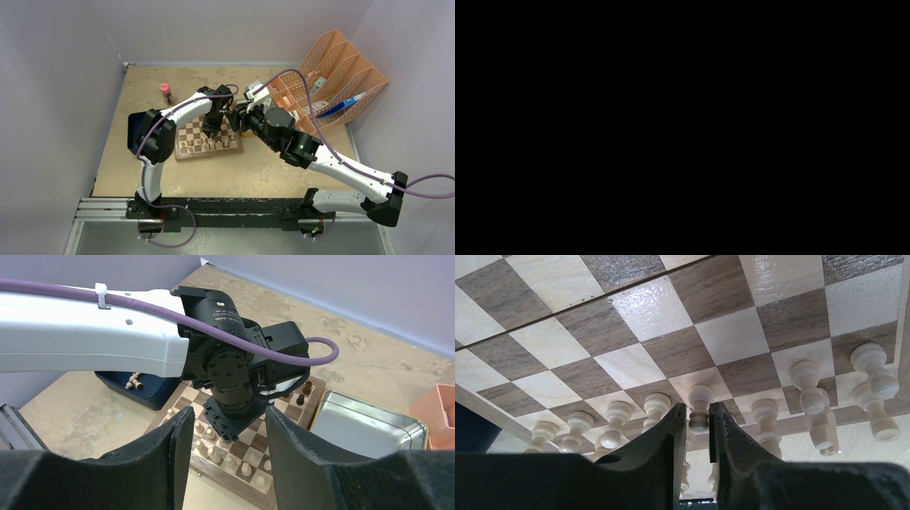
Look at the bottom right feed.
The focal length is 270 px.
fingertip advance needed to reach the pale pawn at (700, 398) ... 1 cm.
